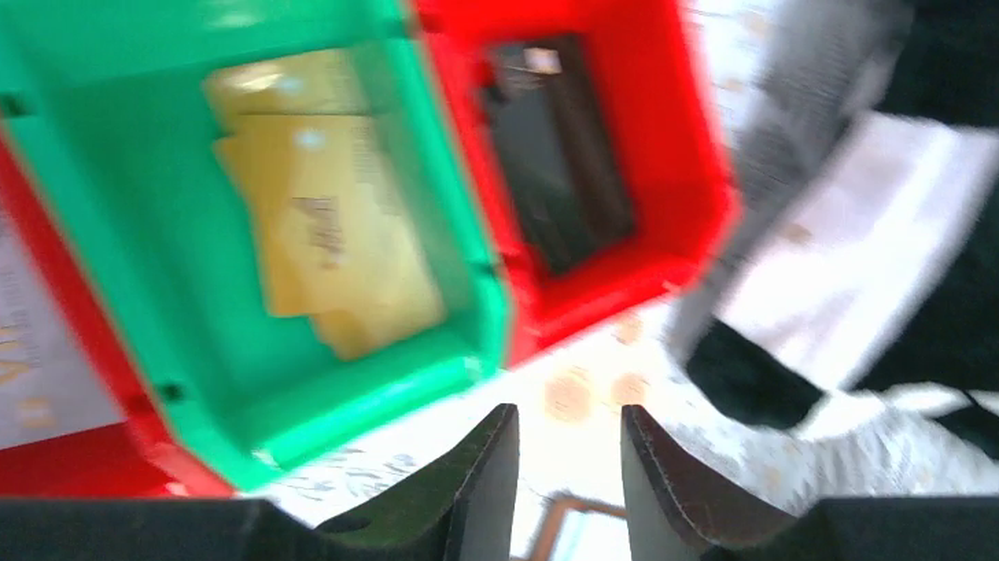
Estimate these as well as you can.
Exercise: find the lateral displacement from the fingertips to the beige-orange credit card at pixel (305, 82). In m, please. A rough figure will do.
Left by 0.12 meters
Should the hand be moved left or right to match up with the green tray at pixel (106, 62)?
Left
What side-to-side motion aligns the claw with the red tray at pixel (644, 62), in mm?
Right by 32 millimeters
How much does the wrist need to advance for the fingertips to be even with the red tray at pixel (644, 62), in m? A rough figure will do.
0.20 meters
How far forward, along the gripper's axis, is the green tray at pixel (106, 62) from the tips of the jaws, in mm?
131 millimeters
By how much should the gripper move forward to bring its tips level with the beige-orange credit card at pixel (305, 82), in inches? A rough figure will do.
6 inches
